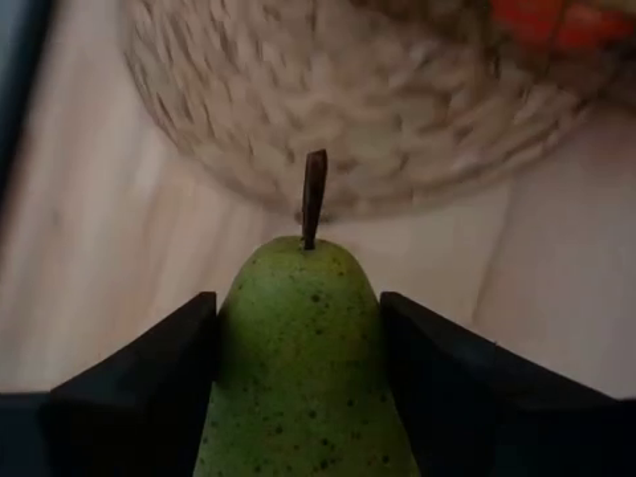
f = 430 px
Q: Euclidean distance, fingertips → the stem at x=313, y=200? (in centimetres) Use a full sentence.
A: The Euclidean distance from the gripper fingertips to the stem at x=313, y=200 is 3.0 centimetres.
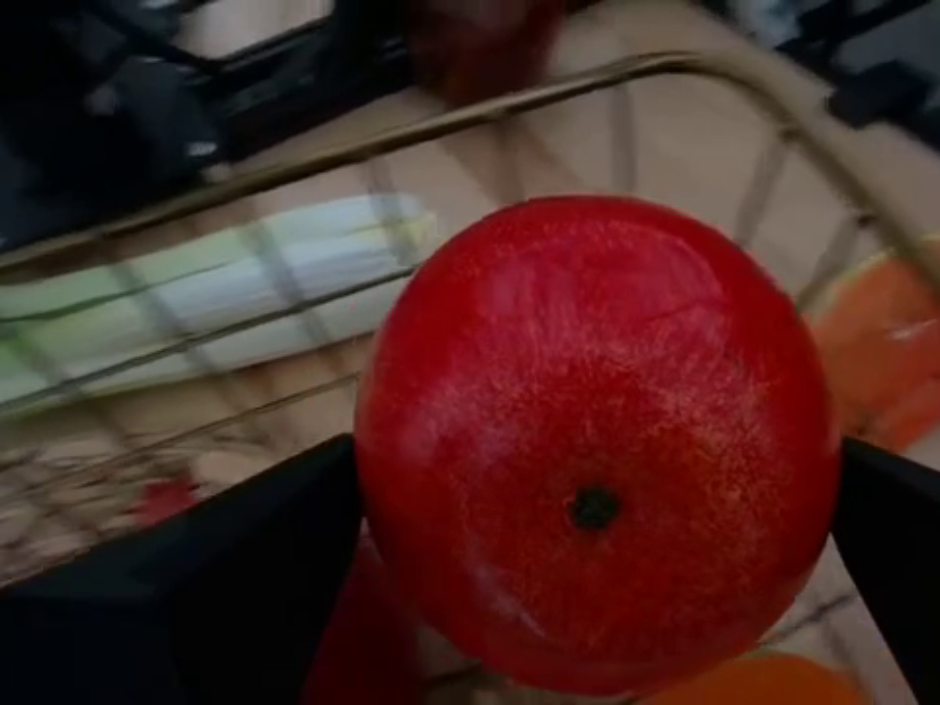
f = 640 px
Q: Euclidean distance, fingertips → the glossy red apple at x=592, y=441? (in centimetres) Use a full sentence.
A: The Euclidean distance from the gripper fingertips to the glossy red apple at x=592, y=441 is 3.3 centimetres.
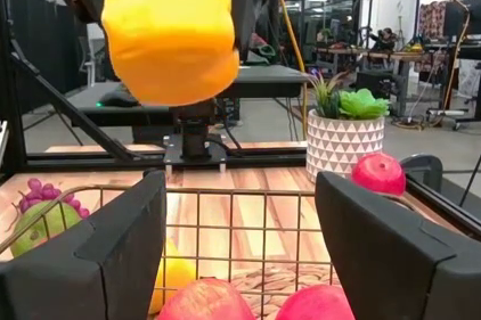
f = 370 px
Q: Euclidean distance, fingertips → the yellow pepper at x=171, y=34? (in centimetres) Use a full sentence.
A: The Euclidean distance from the gripper fingertips to the yellow pepper at x=171, y=34 is 10.2 centimetres.
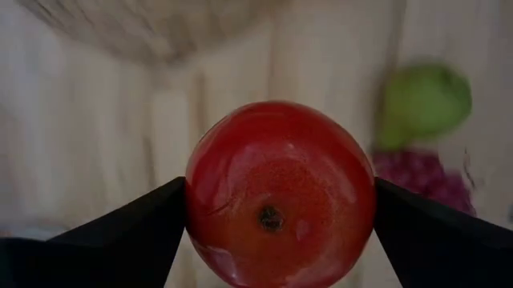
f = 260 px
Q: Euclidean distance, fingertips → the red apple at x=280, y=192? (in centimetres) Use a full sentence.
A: The Euclidean distance from the gripper fingertips to the red apple at x=280, y=192 is 1.6 centimetres.
